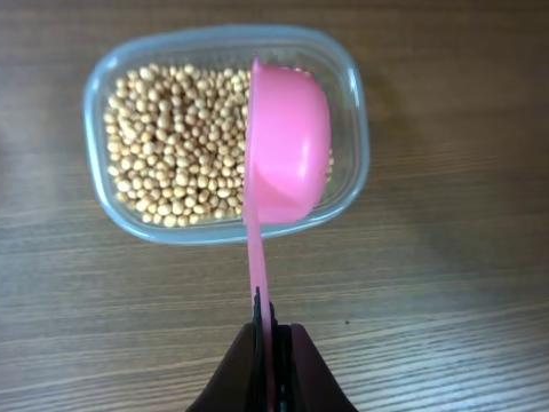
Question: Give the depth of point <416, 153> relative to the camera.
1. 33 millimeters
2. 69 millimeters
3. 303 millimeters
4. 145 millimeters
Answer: 3.

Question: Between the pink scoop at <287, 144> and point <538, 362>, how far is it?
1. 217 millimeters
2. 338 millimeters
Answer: 2.

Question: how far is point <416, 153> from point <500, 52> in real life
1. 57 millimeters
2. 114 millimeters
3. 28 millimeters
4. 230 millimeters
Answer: 2.

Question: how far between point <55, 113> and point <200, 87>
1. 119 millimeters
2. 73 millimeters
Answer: 1.

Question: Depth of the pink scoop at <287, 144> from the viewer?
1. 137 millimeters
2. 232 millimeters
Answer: 1.

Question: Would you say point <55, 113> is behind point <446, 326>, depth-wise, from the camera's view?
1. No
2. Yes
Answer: 1.

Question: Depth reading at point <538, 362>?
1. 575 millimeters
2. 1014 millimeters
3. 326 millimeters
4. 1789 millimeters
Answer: 3.

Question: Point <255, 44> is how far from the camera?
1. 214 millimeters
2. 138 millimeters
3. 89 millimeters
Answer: 1.

